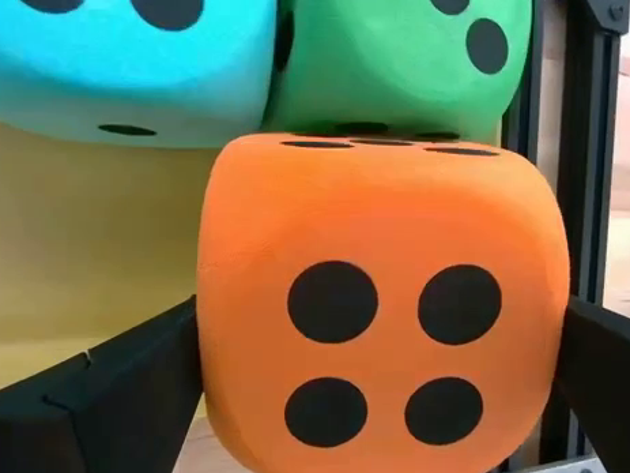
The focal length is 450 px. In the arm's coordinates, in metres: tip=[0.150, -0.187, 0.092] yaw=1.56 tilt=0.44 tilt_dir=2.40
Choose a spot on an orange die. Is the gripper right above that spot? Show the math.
Orange die: at (377, 307)
Spot straight below the gripper: (390, 319)
Gap right in the picture ≈ -0.009 m
Gap up in the picture ≈ 0.006 m
Picture right, in the arm's axes = (cos(yaw), sin(yaw)) = (cos(1.56), sin(1.56)) = (0.011, 1.000)
Picture up, in the arm's axes = (-sin(yaw), cos(yaw)) = (-1.000, 0.011)
Move = gap right × picture right + gap up × picture up = -0.009 × (0.011, 1.000) + 0.006 × (-1.000, 0.011) = (-0.006, -0.009) m
Goal = tip + move = (0.150, -0.187) + (-0.006, -0.009) = (0.144, -0.196) m
Distance to move = √((-0.006)² + (-0.009)²) = 0.011 m
Lined up (within 0.02 m)? 0.011 < 0.02, so yes
